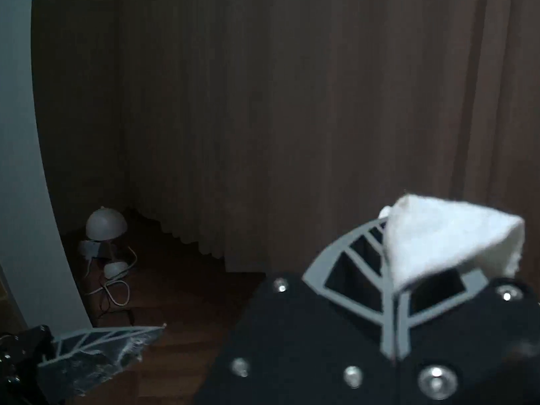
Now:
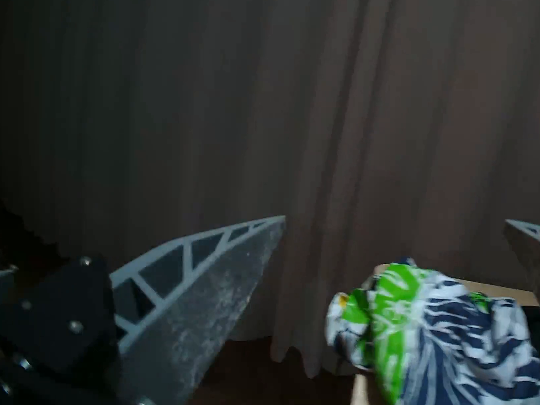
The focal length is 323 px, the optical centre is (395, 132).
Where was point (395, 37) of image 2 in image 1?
[523, 12]
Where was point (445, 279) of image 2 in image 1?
out of view
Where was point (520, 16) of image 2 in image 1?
out of view
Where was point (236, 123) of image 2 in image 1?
[365, 120]
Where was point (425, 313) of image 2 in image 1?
out of view
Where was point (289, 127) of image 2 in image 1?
[417, 120]
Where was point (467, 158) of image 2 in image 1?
out of view
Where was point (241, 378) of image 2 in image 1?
hidden
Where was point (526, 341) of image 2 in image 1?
out of view
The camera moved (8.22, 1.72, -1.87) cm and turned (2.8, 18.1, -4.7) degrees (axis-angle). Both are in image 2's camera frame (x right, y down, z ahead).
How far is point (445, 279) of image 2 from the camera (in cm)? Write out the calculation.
Match in image 1: out of view, so can't triangulate
Depth by eye: about 27.4 cm
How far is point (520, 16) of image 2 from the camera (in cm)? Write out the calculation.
Match in image 1: out of view, so can't triangulate
Depth by eye: about 89.3 cm
